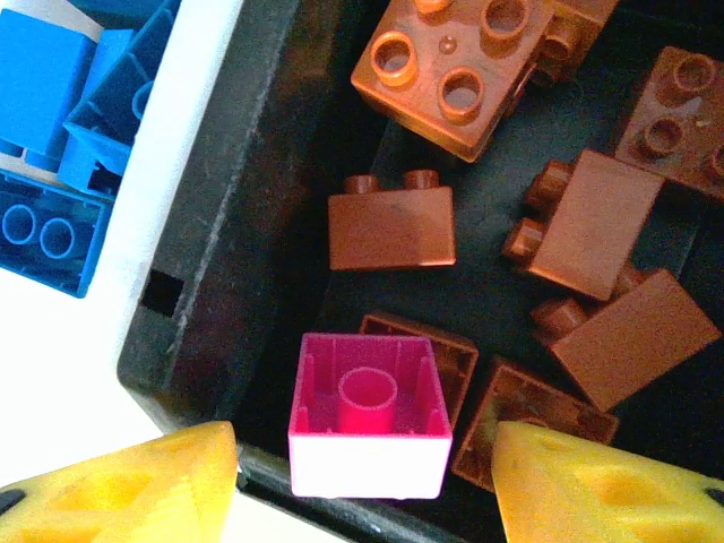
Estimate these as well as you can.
Q: Tell me which of the surface at (513, 320) and the black container located at (215, 260) sits nearer to the lens.
A: The black container located at (215, 260)
Q: Tell me which of the upside-down magenta lego located at (371, 413) and the surface at (654, 226) sits nearer to the lens.
A: The upside-down magenta lego located at (371, 413)
Q: Tell me which of the surface at (532, 134) and the surface at (234, 302) sits nearer to the lens.
A: The surface at (234, 302)
